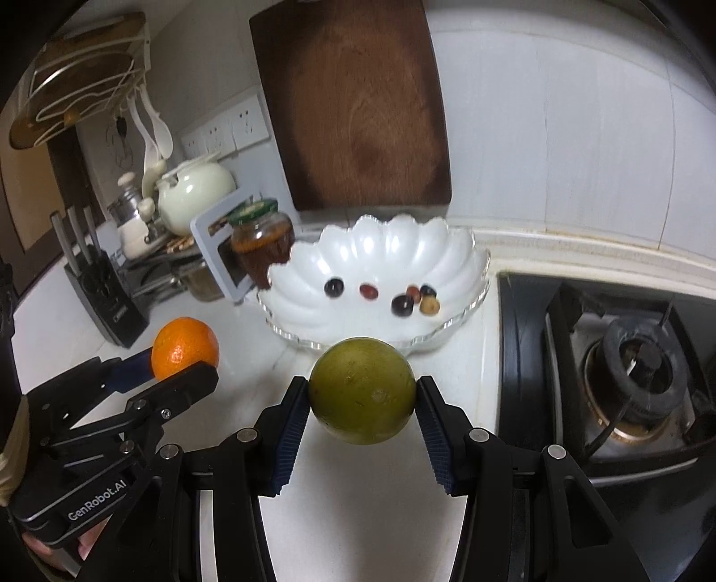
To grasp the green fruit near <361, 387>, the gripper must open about 4.5 centimetres.
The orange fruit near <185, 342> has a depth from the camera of 12.3 centimetres.
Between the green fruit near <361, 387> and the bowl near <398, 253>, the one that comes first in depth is the green fruit.
